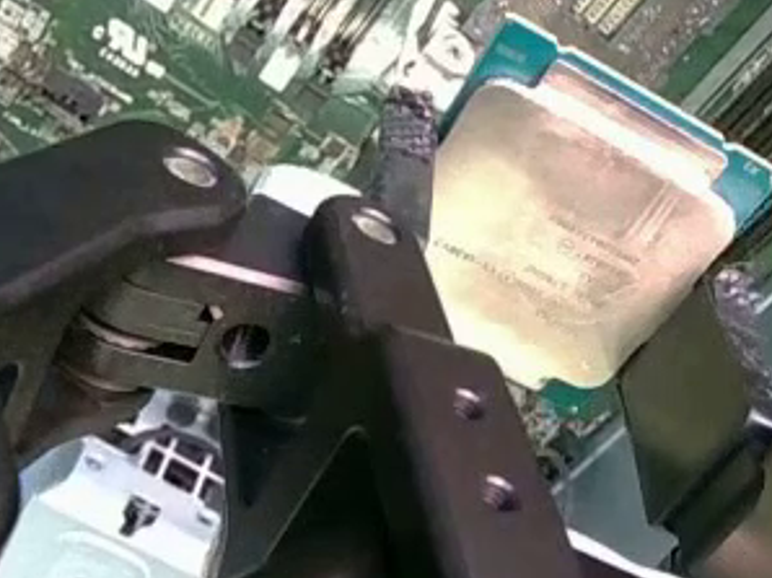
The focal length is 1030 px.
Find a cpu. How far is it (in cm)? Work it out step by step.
Location: (591, 208)
Opposite edges: (437, 147), (683, 296)
Span in the image = sqrt((683 - 437)^2 + (296 - 147)^2) = 288 px
Actual span ≈ 4.2 cm
Distance from the camera = focal length * actual span / span in the image = 1030 * 4.2 / 288 = 15.0 cm
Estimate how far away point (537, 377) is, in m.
0.160
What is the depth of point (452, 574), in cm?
6.9
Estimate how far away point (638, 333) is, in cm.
15.4
